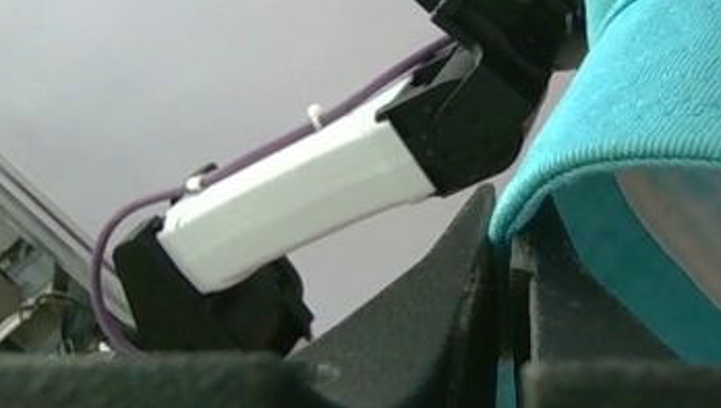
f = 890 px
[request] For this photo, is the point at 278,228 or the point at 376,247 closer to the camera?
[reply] point at 278,228
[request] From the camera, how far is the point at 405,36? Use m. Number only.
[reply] 0.843
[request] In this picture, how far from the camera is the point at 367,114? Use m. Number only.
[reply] 0.470
